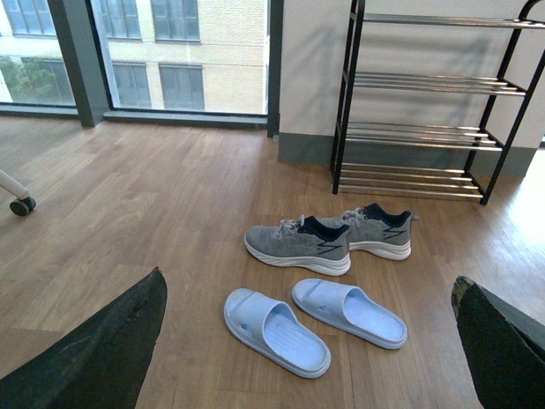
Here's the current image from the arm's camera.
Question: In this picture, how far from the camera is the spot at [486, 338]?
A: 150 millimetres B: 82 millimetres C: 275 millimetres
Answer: B

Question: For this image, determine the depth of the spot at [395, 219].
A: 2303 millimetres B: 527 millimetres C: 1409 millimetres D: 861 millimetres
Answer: D

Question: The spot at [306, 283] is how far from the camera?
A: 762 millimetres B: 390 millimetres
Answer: A

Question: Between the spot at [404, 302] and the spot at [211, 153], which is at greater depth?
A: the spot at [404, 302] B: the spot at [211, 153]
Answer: B

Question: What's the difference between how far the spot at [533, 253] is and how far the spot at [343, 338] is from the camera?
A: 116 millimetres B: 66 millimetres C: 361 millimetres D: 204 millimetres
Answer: D

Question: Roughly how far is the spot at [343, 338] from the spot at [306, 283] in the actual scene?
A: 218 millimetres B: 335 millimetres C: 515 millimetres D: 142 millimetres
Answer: D

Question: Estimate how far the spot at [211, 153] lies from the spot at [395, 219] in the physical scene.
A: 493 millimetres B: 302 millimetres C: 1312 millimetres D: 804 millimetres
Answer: D

